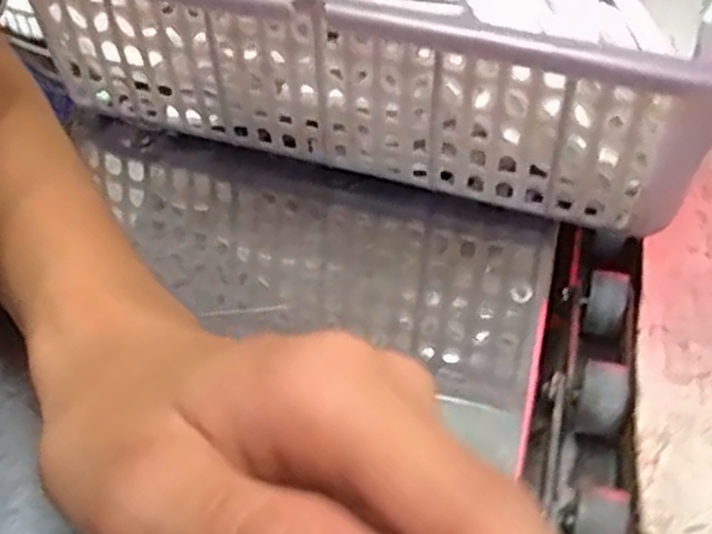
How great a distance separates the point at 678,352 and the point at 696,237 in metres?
0.081

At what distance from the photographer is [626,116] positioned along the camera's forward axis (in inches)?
11.28

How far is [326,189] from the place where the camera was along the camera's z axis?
36.8 cm

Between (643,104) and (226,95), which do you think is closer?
(643,104)

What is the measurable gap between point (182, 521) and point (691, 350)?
0.787 feet

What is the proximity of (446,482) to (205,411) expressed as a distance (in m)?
0.052

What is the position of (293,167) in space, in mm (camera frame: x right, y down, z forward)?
(-28, -43, 372)

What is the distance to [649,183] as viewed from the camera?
308 millimetres

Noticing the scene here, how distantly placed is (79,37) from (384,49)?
0.141 m

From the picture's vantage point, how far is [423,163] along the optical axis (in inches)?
13.26

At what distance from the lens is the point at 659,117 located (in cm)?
28.2

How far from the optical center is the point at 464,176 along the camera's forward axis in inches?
13.13

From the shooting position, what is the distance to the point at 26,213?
0.248 metres

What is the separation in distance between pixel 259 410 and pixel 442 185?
8.07 inches

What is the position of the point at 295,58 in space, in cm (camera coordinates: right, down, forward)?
(-2.3, -7.9, 32.3)

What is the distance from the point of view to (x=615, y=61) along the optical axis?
26.7cm

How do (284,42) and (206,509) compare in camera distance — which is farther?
(284,42)

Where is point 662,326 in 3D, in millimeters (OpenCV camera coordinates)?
(120, 24, 328)

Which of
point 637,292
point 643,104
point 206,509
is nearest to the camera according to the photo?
point 206,509

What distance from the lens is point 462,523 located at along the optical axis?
0.130 metres

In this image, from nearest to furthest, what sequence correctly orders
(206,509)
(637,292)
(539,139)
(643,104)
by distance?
(206,509) < (643,104) < (539,139) < (637,292)

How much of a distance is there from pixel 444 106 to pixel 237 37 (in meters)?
0.085

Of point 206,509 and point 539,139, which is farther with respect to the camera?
point 539,139
